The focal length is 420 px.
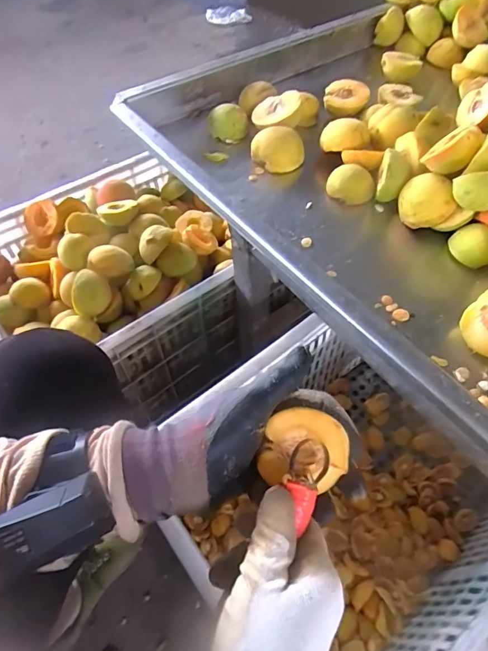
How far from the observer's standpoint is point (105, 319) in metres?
0.654

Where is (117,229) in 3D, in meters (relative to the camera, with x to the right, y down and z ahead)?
(-0.208, -0.158, 0.702)

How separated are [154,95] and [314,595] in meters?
0.630

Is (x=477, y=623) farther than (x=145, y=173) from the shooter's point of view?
No

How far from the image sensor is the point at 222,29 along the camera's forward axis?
1.735 meters

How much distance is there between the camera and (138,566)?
0.666 m

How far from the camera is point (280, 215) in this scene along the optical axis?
516mm

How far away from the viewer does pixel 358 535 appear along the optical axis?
0.607 meters

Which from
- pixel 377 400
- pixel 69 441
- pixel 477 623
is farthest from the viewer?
pixel 377 400

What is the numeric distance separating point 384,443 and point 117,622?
506 millimetres

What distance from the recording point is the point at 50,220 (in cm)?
74.2

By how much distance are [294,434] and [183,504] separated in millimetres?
83

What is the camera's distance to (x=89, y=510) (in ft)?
0.704

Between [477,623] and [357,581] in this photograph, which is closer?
[477,623]

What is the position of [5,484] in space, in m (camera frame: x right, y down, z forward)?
(-0.141, 0.093, 0.252)

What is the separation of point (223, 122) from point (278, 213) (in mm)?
182

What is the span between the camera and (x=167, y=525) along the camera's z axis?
1.342ft

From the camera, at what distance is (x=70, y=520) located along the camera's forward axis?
21.3 cm

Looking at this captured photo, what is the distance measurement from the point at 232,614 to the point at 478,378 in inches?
11.41

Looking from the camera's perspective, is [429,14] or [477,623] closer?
[477,623]

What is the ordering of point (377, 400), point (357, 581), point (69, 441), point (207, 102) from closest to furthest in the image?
1. point (69, 441)
2. point (357, 581)
3. point (207, 102)
4. point (377, 400)

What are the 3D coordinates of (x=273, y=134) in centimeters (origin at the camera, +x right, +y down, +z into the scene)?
(3.8, -24.8, 55.1)

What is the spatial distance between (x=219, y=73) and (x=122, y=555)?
0.734 m
